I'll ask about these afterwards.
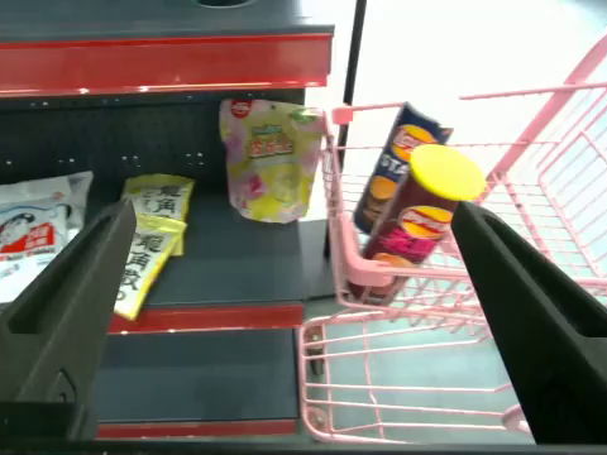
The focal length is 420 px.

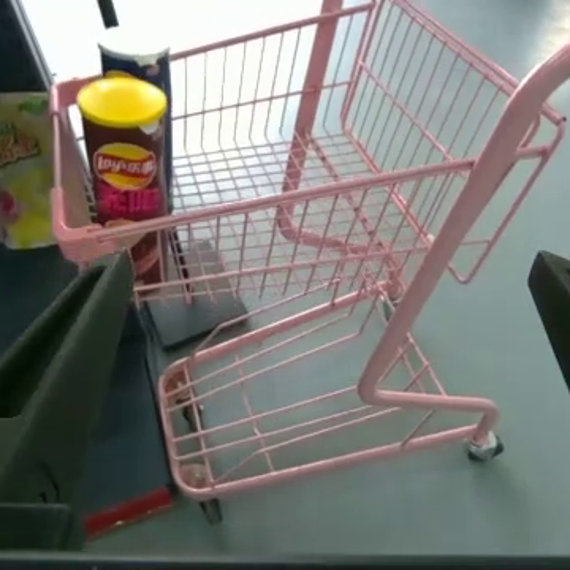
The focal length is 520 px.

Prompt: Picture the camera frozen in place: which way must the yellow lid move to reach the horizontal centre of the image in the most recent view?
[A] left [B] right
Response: [B]

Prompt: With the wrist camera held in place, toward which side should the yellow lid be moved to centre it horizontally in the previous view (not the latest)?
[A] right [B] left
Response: [B]

